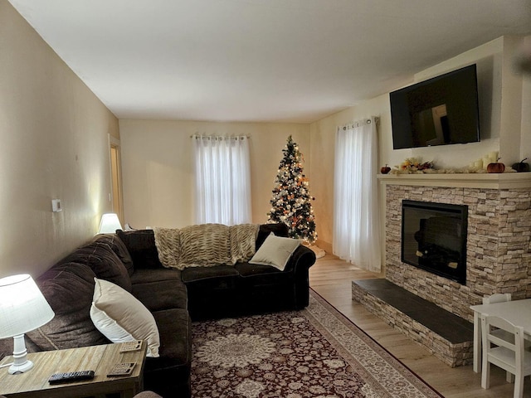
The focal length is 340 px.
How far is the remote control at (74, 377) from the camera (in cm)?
154.0
